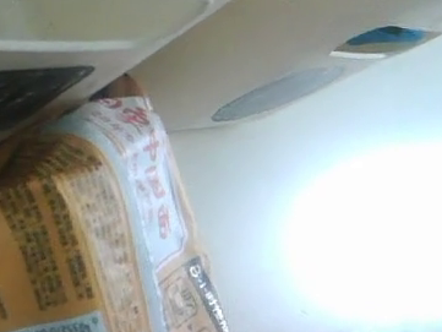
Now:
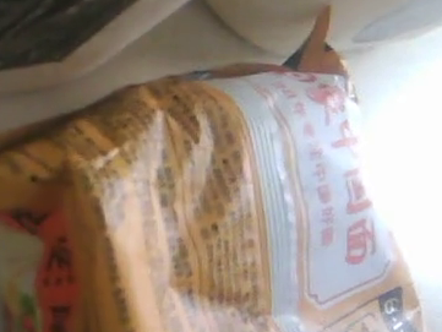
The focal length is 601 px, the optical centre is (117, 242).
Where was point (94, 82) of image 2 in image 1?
hidden
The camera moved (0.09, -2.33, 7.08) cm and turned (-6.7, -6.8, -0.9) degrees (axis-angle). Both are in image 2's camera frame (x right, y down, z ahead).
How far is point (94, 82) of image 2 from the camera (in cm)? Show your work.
Match in image 1: hidden, so can't triangulate
Depth by eye ≈ 18.7 cm
